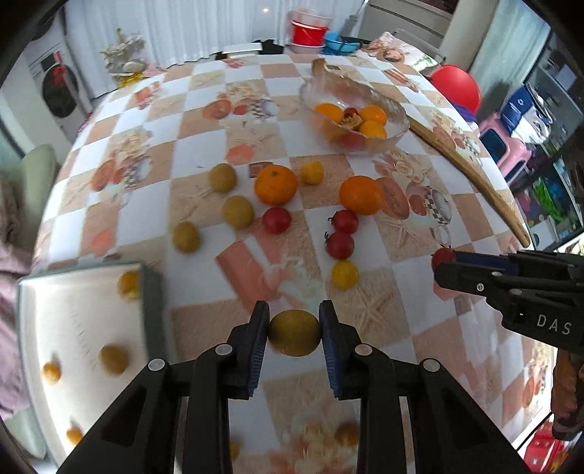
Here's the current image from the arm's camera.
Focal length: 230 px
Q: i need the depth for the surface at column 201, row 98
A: Approx. 26.1 centimeters.
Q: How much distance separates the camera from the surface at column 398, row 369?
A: Approx. 7.0 centimeters.
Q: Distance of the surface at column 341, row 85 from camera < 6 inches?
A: No.
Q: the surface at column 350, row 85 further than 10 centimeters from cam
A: Yes.
